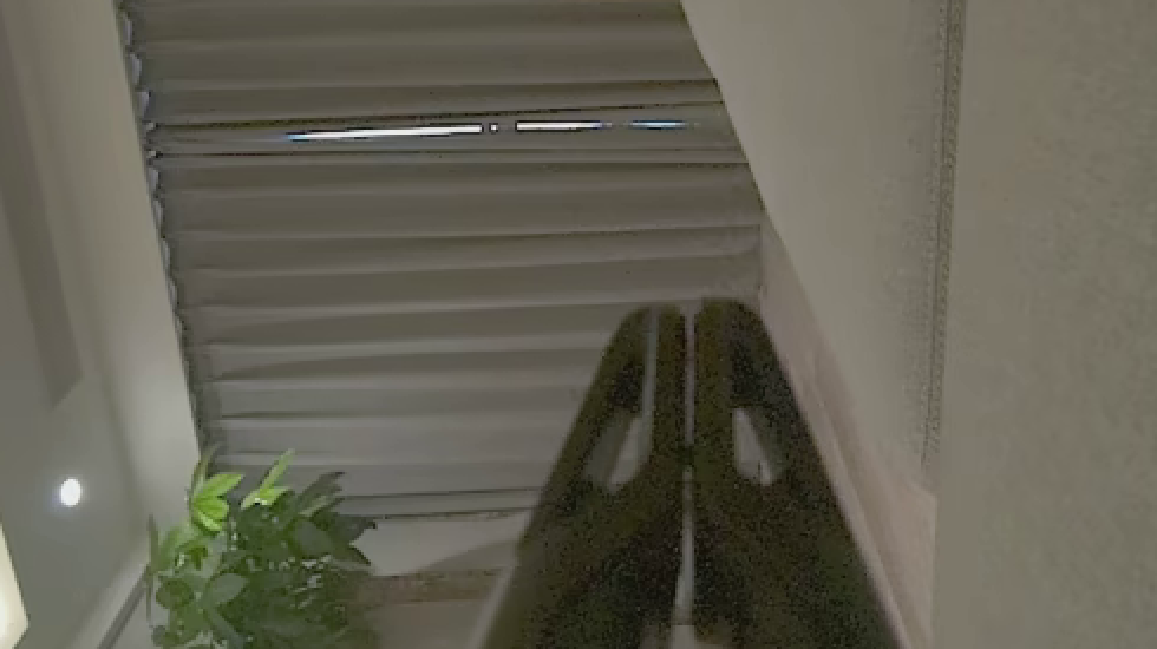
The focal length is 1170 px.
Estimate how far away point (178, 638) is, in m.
3.386
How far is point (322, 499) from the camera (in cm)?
344.8
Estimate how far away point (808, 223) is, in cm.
81.1
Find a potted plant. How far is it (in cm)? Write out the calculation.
Location: (253, 588)
Endpoints: (147, 610), (366, 596)
Span in the image = sqrt((366 - 147)^2 + (610 - 596)^2) = 219 px
Real span: about 62.9 cm
Depth = focal length * real span / span in the image = 1170 * 62.9 / 219 = 336.0 cm
